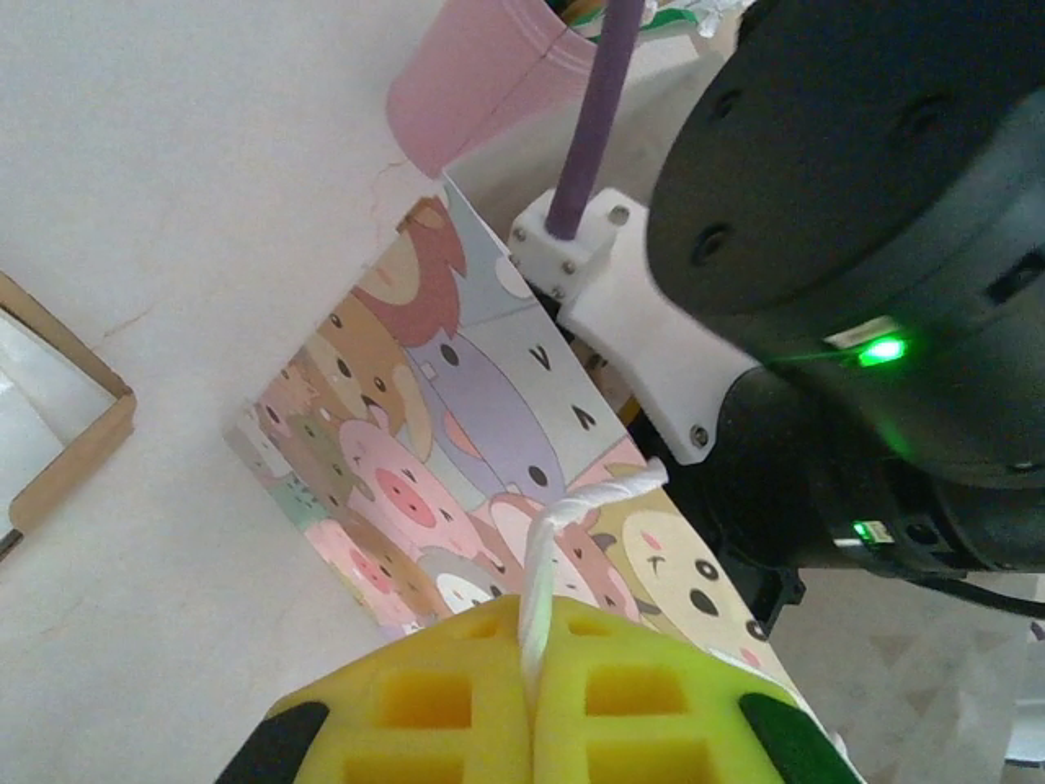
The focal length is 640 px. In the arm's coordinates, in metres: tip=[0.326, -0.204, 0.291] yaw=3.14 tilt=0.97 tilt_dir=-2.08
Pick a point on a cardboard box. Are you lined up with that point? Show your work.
Cardboard box: at (88, 449)
Spot straight below the gripper: (209, 631)
Gap right in the image: about -0.063 m
Gap up in the image: about 0.069 m
Image right, in the arm's axes = (cos(yaw), sin(yaw)) = (cos(3.14), sin(3.14)) = (-1.000, 0.002)
Image up, in the arm's axes = (-sin(yaw), cos(yaw)) = (-0.002, -1.000)
Move = gap right * image right + gap up * image up = -0.063 * (-1.000, 0.002) + 0.069 * (-0.002, -1.000) = (0.063, -0.069) m
Target = tip + move = (0.326, -0.204) + (0.063, -0.069) = (0.389, -0.273) m
Distance to move = sqrt(0.063^2 + (-0.069)^2) = 0.093 m
Lined up (within 0.02 m)? 0.093 >= 0.02, so no
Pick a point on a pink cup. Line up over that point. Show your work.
Pink cup: at (495, 64)
Spot straight below the gripper: (209, 631)
Gap right in the image: about 0.087 m
Gap up in the image: about 0.302 m
Image right, in the arm's axes = (cos(yaw), sin(yaw)) = (cos(3.14), sin(3.14)) = (-1.000, 0.002)
Image up, in the arm's axes = (-sin(yaw), cos(yaw)) = (-0.002, -1.000)
Move = gap right * image right + gap up * image up = 0.087 * (-1.000, 0.002) + 0.302 * (-0.002, -1.000) = (-0.088, -0.302) m
Target = tip + move = (0.326, -0.204) + (-0.088, -0.302) = (0.238, -0.506) m
Distance to move = sqrt((-0.088)^2 + (-0.302)^2) = 0.315 m
Lined up already (within 0.02 m)? 0.315 >= 0.02, so no
